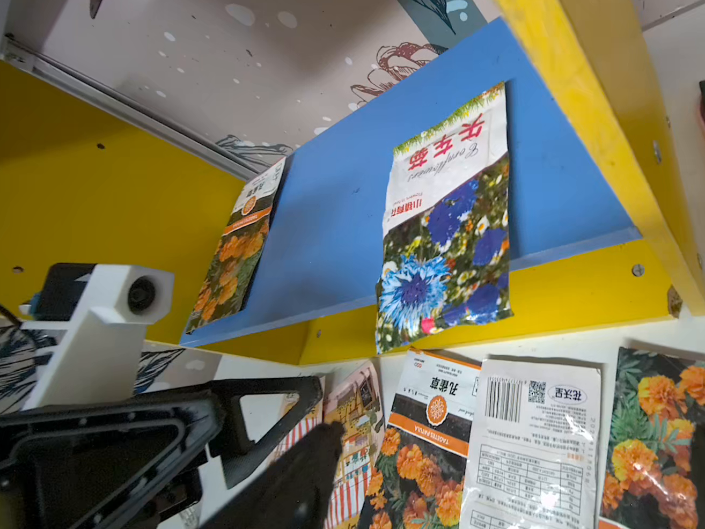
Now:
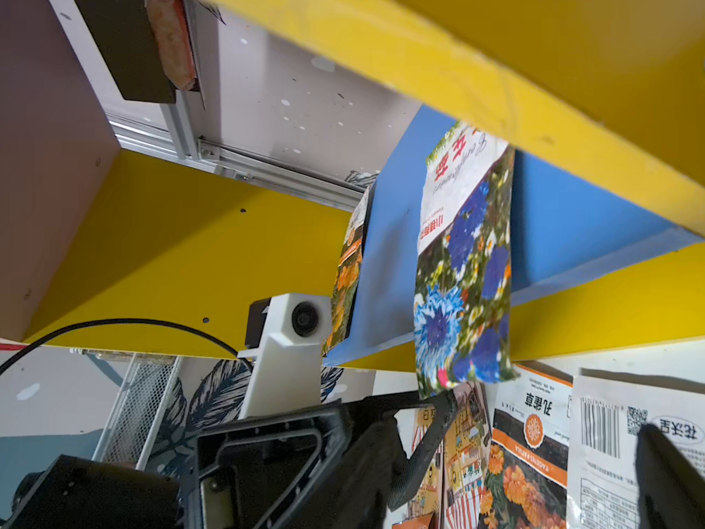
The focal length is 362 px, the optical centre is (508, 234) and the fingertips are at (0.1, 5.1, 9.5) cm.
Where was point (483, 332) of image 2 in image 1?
[478, 287]
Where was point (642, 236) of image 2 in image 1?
[609, 230]
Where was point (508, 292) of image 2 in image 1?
[506, 259]
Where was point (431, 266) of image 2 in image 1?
[406, 239]
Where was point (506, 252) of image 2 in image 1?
[502, 232]
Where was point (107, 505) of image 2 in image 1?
out of view
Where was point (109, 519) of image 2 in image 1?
out of view
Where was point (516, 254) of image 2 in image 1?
[513, 233]
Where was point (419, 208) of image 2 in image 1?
[383, 190]
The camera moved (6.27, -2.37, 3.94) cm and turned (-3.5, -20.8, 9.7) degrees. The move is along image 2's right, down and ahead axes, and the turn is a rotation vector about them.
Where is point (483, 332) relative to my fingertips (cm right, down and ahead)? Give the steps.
Same point in image 1: (478, 287)
Lens distortion: small
Without the rotation = (478, 287) rotated by (3.5, 20.8, -9.7) degrees = (619, 259)
Parallax in x = 619 - 483 = 136 px
Pixels from centre = 619 - 508 = 111 px
Depth = (focal length * move right - pixels from centre * move ahead) / parallax = (362 * 6.27 - 111 * 3.94) / 136 = (2269.74 - 437.34) / 136 = 1832.4 / 136 = 13.5 cm
Right of the camera ~ -1.0 cm
Down from the camera ~ 3.4 cm
Offset = (right, down, depth) - fingertips = (-1.0, 3.4, 13.5) - (0.1, 5.1, 9.5) = (-1.1, -1.7, 4.0) cm
Would the fingertips close on that exact spot? no
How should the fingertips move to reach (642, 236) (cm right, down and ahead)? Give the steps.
Same point in image 1: (609, 230)
Lens distortion: small
Without the rotation = (609, 230) rotated by (3.5, 20.8, -9.7) degrees = (770, 172)
Parallax in x = 770 - 642 = 128 px
Pixels from centre = 770 - 508 = 262 px
Depth = (focal length * move right - pixels from centre * move ahead) / parallax = (362 * 6.27 - 262 * 3.94) / 128 = (2269.74 - 1032.28) / 128 = 1237.46 / 128 = 9.7 cm
Right of the camera = (x - centre x) * depth / focal length = (642 - 508) * 9.7 / 362 = 3.6 cm
Down from the camera = (y - centre y) * depth / focal length = (236 - 234) * 9.7 / 362 = 0.1 cm
Offset = (right, down, depth) - fingertips = (3.6, 0.1, 9.7) - (0.1, 5.1, 9.5) = (3.5, -5.0, 0.2) cm
Would the fingertips close on that exact spot? no
